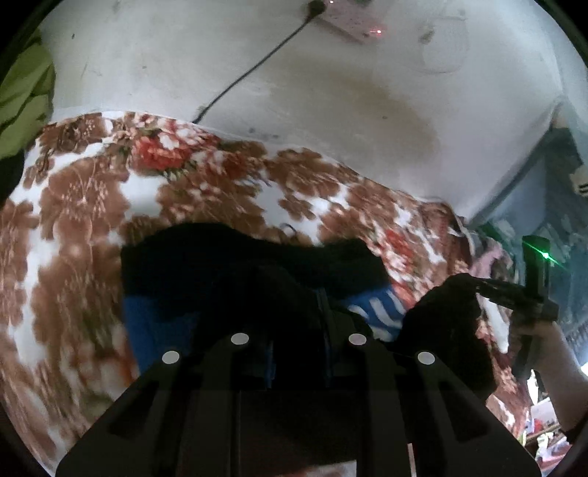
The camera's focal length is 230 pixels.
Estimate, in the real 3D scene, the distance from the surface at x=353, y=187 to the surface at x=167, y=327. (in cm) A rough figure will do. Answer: 56 centimetres
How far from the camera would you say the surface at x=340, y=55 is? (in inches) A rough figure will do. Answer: 15 inches
